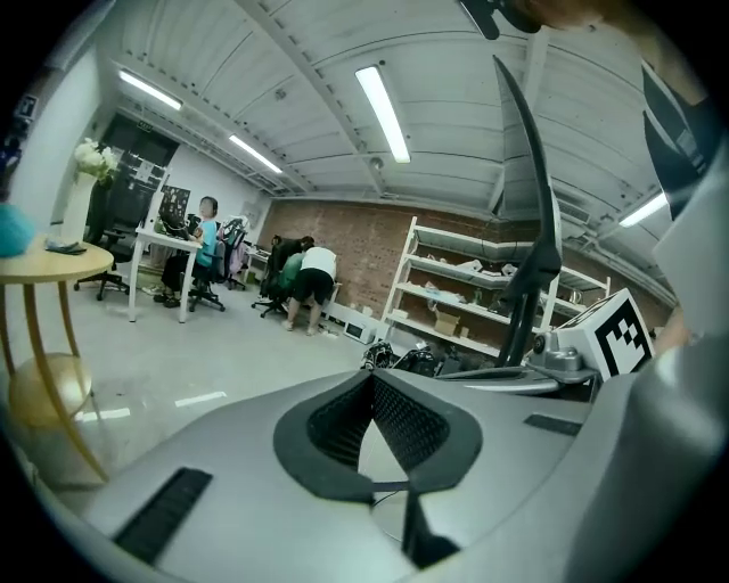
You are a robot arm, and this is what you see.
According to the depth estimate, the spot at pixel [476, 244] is 200cm from the camera.
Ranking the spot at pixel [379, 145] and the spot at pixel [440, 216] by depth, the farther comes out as the spot at pixel [440, 216].
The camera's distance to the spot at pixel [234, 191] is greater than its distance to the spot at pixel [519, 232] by 135cm.
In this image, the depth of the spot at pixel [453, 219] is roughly 270cm.
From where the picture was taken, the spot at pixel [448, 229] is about 272cm away.
